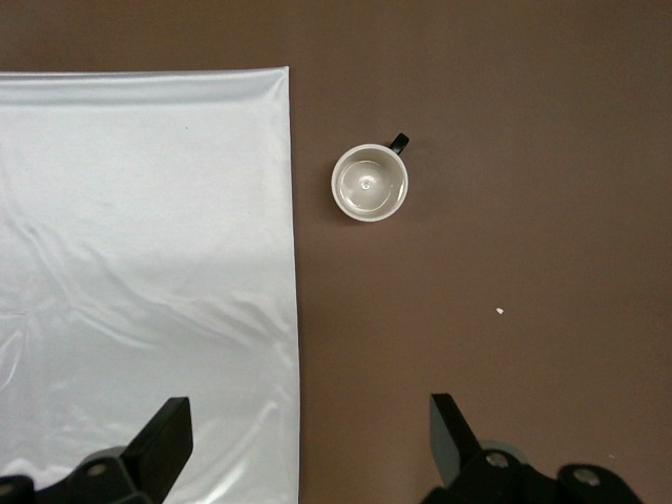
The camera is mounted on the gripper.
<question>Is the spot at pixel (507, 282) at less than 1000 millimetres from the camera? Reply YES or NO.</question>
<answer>YES</answer>
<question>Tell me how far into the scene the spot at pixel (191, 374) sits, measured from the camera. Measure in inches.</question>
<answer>approximately 24.6 inches</answer>
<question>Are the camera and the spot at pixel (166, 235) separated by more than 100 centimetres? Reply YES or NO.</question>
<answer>NO</answer>
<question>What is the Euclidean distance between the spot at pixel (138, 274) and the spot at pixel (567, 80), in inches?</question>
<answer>approximately 27.0 inches</answer>
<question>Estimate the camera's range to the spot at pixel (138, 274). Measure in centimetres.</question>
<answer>approximately 60.8 centimetres</answer>
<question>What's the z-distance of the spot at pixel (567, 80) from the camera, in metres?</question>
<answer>approximately 0.570 metres</answer>
